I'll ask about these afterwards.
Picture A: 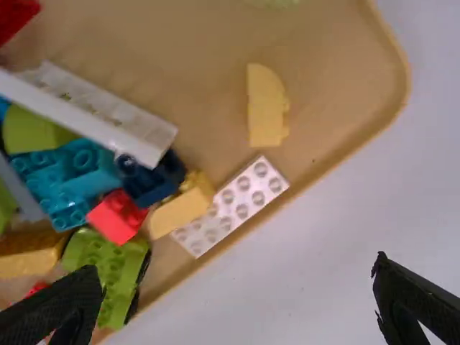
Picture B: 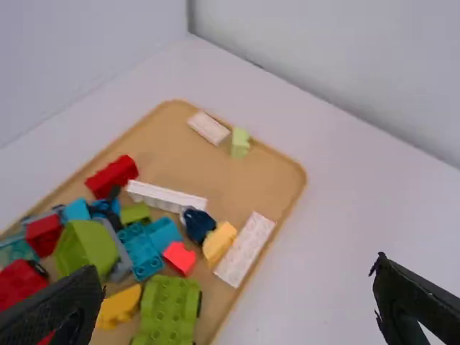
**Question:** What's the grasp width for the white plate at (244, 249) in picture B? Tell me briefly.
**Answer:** 1.3 inches

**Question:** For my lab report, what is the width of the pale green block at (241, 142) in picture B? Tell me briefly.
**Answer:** Maybe 1.0 inches.

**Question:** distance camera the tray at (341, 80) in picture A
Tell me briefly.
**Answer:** The camera is 7.4 inches from the tray at (341, 80) in picture A.

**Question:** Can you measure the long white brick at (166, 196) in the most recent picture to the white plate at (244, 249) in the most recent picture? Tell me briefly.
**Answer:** That's roughly 4.5 inches.

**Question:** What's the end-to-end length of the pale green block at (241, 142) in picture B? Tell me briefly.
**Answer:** It's 1.7 inches long.

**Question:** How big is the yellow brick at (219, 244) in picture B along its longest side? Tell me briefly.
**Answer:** I'd put the yellow brick at (219, 244) in picture B at 1.9 inches.

